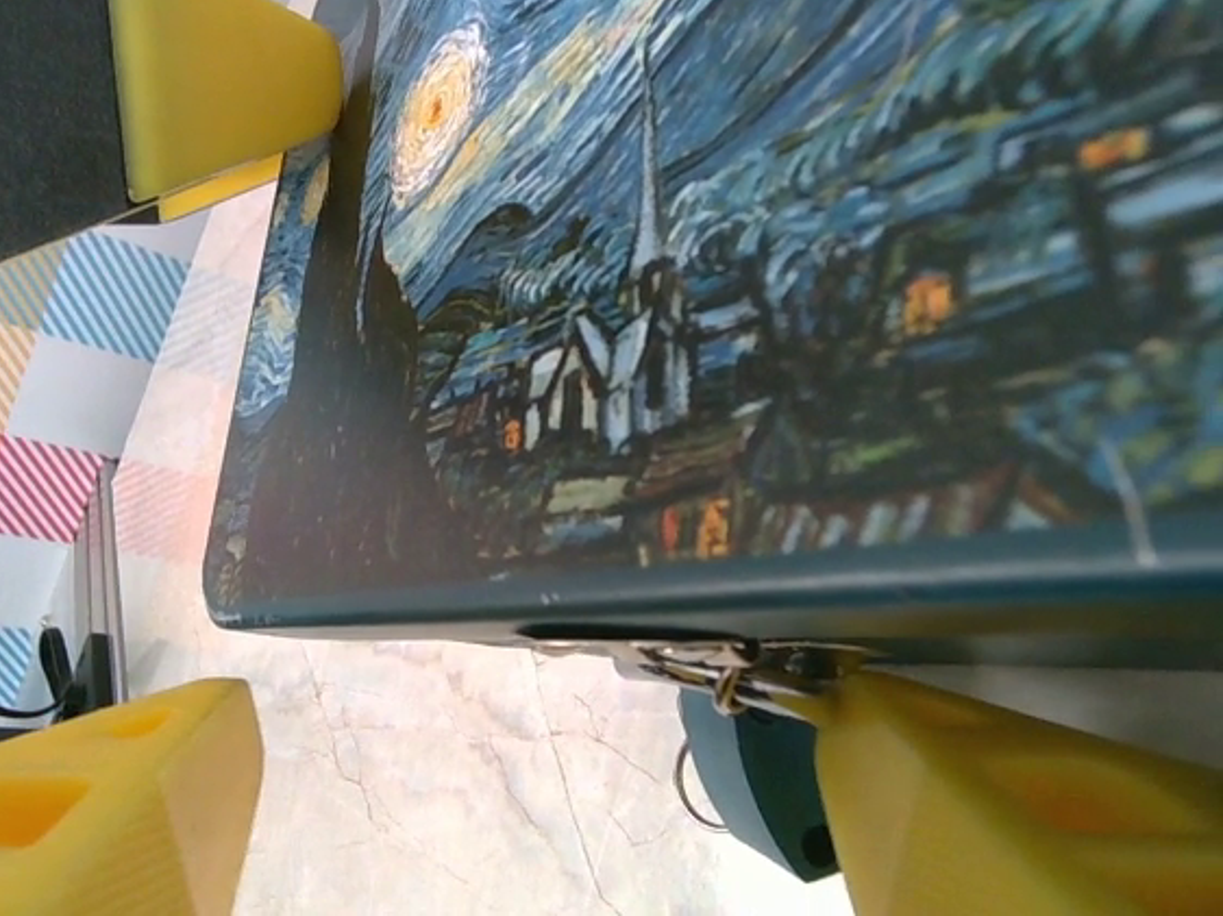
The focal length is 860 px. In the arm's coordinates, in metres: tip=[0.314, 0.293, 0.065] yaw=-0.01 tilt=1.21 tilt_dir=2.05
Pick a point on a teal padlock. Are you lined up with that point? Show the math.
Teal padlock: at (749, 797)
Going straight down, the gripper lands at: (704, 738)
Error right in the picture ≈ 0.003 m
Error up in the picture ≈ -0.007 m
Picture right, in the arm's axes = (cos(yaw), sin(yaw)) = (cos(-0.01), sin(-0.01)) = (1.000, -0.010)
Picture up, in the arm's axes = (-sin(yaw), cos(yaw)) = (0.010, 1.000)
Move = error right × picture right + error up × picture up = 0.003 × (1.000, -0.010) + (-0.007) × (0.010, 1.000) = (0.003, -0.007) m
Goal = tip + move = (0.314, 0.293) + (0.003, -0.007) = (0.317, 0.286) m
Distance to move = √(0.003² + (-0.007)²) = 0.008 m
Lined up (within 0.02 m)? 0.008 < 0.02, so yes
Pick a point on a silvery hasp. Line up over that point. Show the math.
Silvery hasp: at (717, 673)
Going straight down, the gripper lands at: (704, 738)
Error right in the picture ≈ 0.018 m
Error up in the picture ≈ 0.003 m
Picture right, in the arm's axes = (cos(yaw), sin(yaw)) = (cos(-0.01), sin(-0.01)) = (1.000, -0.010)
Picture up, in the arm's axes = (-sin(yaw), cos(yaw)) = (0.010, 1.000)
Move = error right × picture right + error up × picture up = 0.018 × (1.000, -0.010) + 0.003 × (0.010, 1.000) = (0.018, 0.003) m
Goal = tip + move = (0.314, 0.293) + (0.018, 0.003) = (0.332, 0.296) m
Distance to move = √(0.018² + 0.003²) = 0.018 m
Lined up before moving (within 0.02 m)? 0.018 < 0.02, so yes
